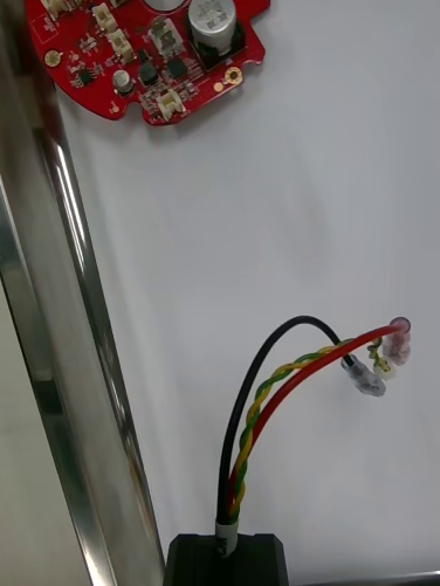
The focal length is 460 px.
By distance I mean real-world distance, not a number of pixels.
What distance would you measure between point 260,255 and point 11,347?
0.12 m

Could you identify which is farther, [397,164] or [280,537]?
[280,537]

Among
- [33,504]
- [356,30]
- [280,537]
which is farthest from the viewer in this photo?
[33,504]

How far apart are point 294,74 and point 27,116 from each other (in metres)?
0.10

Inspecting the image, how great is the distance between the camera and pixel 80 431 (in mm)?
178

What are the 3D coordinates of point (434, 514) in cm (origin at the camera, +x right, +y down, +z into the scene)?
(8.9, 9.2, 18.3)

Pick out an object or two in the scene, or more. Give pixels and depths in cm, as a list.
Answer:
- tray (27, 302): 17.4 cm
- board (150, 32): 17.7 cm

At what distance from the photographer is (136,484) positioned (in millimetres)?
199

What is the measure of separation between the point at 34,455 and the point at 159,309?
97 millimetres

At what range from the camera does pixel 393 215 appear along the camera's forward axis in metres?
0.18

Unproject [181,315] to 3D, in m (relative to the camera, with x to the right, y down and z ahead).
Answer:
(-0.016, 0.010, 0.193)

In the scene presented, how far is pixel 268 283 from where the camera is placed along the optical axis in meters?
0.19

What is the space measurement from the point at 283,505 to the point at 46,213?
0.512 ft

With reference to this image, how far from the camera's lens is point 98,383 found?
19.0cm

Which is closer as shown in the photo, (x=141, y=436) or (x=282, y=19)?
(x=282, y=19)

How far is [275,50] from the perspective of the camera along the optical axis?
0.18 m

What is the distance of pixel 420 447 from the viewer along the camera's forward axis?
18.2 cm

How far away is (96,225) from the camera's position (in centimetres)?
19.7
